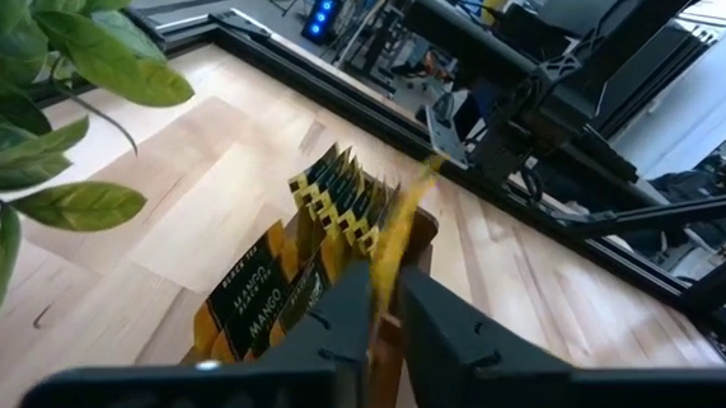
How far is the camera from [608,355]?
1.214 ft

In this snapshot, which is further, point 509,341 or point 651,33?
point 651,33

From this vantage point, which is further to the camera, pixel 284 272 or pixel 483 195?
pixel 483 195

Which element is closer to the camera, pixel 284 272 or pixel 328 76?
pixel 284 272

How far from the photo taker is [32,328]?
5.79 inches

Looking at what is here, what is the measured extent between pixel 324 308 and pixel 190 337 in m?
0.13

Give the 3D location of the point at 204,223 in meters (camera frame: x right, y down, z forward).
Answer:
(-0.092, 0.011, 0.235)

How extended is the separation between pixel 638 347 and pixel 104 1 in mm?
505

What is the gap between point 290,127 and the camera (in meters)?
0.39

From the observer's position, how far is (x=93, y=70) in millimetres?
95

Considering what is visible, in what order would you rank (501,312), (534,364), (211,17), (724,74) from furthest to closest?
(724,74) > (211,17) > (501,312) > (534,364)

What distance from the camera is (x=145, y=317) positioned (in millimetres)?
174

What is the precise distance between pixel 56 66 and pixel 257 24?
1.494ft

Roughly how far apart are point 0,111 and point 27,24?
0.92 inches

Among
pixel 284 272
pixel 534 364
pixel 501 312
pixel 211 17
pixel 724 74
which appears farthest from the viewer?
pixel 724 74

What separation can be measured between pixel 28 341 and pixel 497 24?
1.11m

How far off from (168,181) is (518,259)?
34.3 centimetres

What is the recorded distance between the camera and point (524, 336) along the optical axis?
1.063ft

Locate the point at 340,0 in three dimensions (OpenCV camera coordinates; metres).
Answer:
(-0.216, -1.894, 3.843)

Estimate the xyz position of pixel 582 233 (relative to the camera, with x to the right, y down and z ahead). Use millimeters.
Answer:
(281, 38, 532)

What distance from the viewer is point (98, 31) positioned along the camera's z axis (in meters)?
0.09

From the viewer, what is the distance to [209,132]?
0.31m

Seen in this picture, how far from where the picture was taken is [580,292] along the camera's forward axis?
17.71 inches
